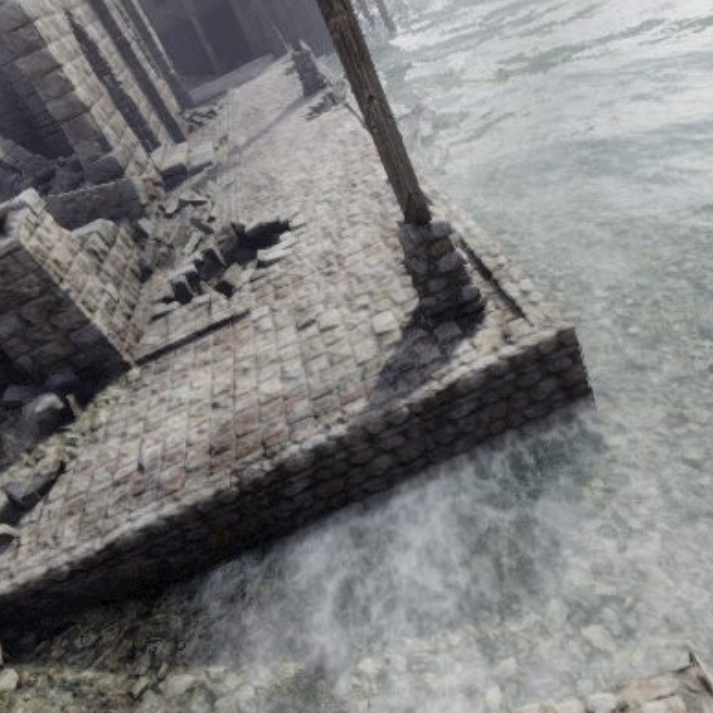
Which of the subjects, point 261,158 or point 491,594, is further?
point 261,158

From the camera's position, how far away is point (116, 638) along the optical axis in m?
6.57

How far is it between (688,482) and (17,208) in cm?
939

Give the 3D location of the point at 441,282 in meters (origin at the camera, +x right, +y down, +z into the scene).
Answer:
(1.01, -0.87, 6.79)

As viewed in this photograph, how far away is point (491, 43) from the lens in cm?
2291

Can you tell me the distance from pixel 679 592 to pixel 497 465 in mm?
2254

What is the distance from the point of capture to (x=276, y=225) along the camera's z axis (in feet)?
39.5

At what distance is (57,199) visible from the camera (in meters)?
13.0

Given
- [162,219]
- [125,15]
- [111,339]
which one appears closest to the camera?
[111,339]

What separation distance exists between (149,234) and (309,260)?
15.6 feet

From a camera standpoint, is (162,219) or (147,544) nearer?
(147,544)

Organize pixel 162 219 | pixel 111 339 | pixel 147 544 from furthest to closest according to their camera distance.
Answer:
pixel 162 219, pixel 111 339, pixel 147 544

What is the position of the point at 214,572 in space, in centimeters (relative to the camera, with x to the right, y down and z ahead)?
(-163, 250, 700)

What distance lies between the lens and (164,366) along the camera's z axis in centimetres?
917

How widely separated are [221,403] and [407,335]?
2.58 metres

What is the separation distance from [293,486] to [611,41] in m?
18.8

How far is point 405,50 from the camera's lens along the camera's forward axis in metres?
27.4

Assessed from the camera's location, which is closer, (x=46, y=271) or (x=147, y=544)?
(x=147, y=544)

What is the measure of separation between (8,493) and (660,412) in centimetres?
816

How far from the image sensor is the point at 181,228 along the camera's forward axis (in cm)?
1281

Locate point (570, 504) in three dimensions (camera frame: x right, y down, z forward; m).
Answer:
(2.38, 1.63, 6.38)

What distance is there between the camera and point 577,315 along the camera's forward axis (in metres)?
8.82

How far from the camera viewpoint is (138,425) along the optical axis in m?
8.21
